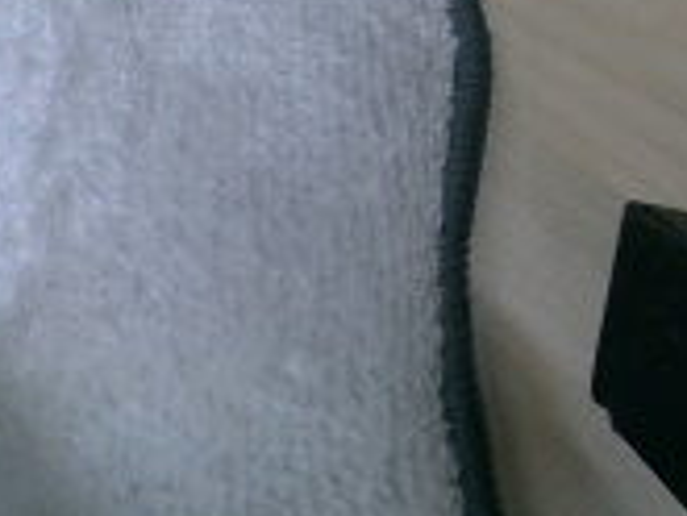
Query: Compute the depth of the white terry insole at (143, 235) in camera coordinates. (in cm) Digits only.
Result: 11.5
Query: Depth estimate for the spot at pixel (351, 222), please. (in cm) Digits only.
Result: 12.0
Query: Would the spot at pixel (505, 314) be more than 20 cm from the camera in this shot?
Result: no
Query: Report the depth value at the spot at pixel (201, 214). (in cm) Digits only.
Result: 11.7
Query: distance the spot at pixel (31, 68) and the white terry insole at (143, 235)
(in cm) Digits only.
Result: 2.9
